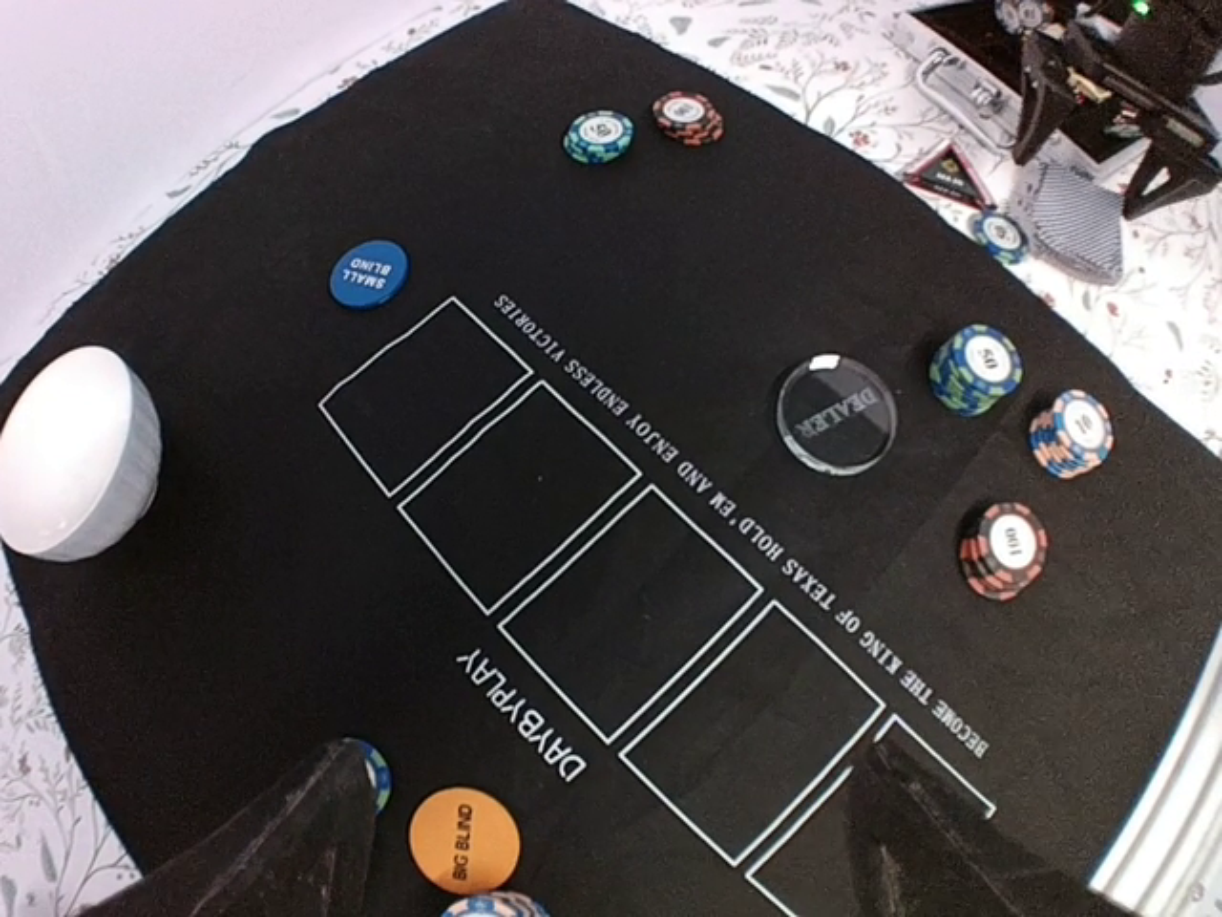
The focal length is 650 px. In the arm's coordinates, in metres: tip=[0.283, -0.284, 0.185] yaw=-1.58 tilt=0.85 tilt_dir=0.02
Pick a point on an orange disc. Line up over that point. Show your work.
Orange disc: pixel (464, 839)
Going straight down, the gripper lands at: (626, 740)
Error right in the picture ≈ -0.070 m
Error up in the picture ≈ -0.046 m
Picture right, in the arm's axes = (cos(yaw), sin(yaw)) = (cos(-1.58), sin(-1.58)) = (-0.009, -1.000)
Picture up, in the arm's axes = (-sin(yaw), cos(yaw)) = (1.000, -0.009)
Move = error right * picture right + error up * picture up = -0.070 * (-0.009, -1.000) + (-0.046) * (1.000, -0.009) = (-0.045, 0.070) m
New position = tip + move = (0.283, -0.284) + (-0.045, 0.070) = (0.238, -0.214) m
Length of the move = sqrt((-0.045)^2 + 0.070^2) = 0.083 m
Lined up before the move (within 0.02 m)? 0.083 >= 0.02, so no
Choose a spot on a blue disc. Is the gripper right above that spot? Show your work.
Blue disc: pixel (375, 268)
Going straight down, the gripper lands at: (626, 740)
Error right in the picture ≈ -0.143 m
Error up in the picture ≈ 0.251 m
Picture right, in the arm's axes = (cos(yaw), sin(yaw)) = (cos(-1.58), sin(-1.58)) = (-0.009, -1.000)
Picture up, in the arm's axes = (-sin(yaw), cos(yaw)) = (1.000, -0.009)
Move = error right * picture right + error up * picture up = -0.143 * (-0.009, -1.000) + 0.251 * (1.000, -0.009) = (0.252, 0.141) m
New position = tip + move = (0.283, -0.284) + (0.252, 0.141) = (0.535, -0.143) m
Length of the move = sqrt(0.252^2 + 0.141^2) = 0.289 m
Lined up (within 0.02 m)? 0.289 >= 0.02, so no
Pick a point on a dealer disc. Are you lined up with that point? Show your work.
Dealer disc: pixel (837, 415)
Going straight down, the gripper lands at: (626, 740)
Error right in the picture ≈ 0.104 m
Error up in the picture ≈ 0.145 m
Picture right, in the arm's axes = (cos(yaw), sin(yaw)) = (cos(-1.58), sin(-1.58)) = (-0.009, -1.000)
Picture up, in the arm's axes = (-sin(yaw), cos(yaw)) = (1.000, -0.009)
Move = error right * picture right + error up * picture up = 0.104 * (-0.009, -1.000) + 0.145 * (1.000, -0.009) = (0.144, -0.105) m
New position = tip + move = (0.283, -0.284) + (0.144, -0.105) = (0.427, -0.389) m
Length of the move = sqrt(0.144^2 + (-0.105)^2) = 0.178 m
Lined up (within 0.02 m)? 0.178 >= 0.02, so no
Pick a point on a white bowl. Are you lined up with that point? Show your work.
White bowl: pixel (83, 430)
Going straight down, the gripper lands at: (626, 740)
Error right in the picture ≈ -0.281 m
Error up in the picture ≈ 0.127 m
Picture right, in the arm's axes = (cos(yaw), sin(yaw)) = (cos(-1.58), sin(-1.58)) = (-0.009, -1.000)
Picture up, in the arm's axes = (-sin(yaw), cos(yaw)) = (1.000, -0.009)
Move = error right * picture right + error up * picture up = -0.281 * (-0.009, -1.000) + 0.127 * (1.000, -0.009) = (0.130, 0.280) m
New position = tip + move = (0.283, -0.284) + (0.130, 0.280) = (0.413, -0.004) m
Length of the move = sqrt(0.130^2 + 0.280^2) = 0.309 m
Lined up (within 0.02 m)? 0.309 >= 0.02, so no
